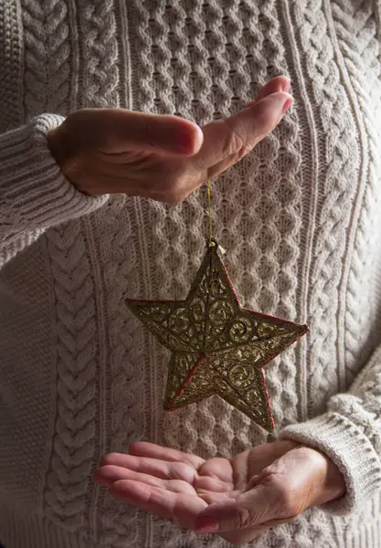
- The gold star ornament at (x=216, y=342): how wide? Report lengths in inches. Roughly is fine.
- I'd say 4 inches.
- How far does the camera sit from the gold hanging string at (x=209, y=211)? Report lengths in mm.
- 598 millimetres or so.
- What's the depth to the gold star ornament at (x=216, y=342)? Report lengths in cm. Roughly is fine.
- Estimated at 60 centimetres.
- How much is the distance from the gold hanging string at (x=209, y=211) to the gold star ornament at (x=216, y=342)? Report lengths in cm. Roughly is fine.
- Estimated: 9 centimetres.
